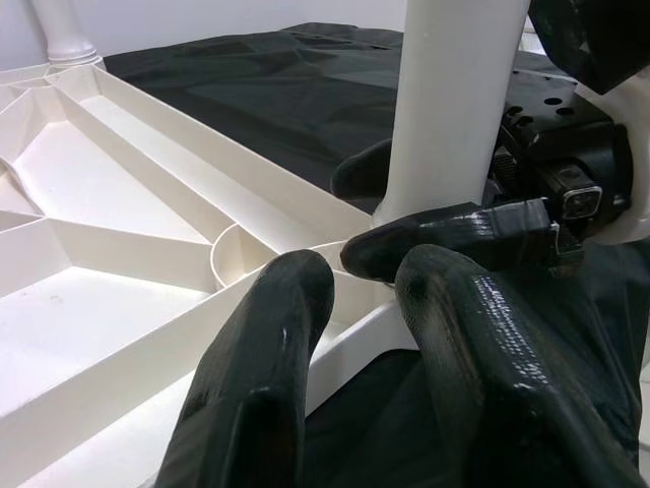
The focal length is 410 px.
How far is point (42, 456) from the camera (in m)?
0.125
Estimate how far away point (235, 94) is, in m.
0.436
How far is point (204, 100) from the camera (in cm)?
41.6
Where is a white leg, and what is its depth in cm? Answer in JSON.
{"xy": [461, 43], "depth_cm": 10.9}
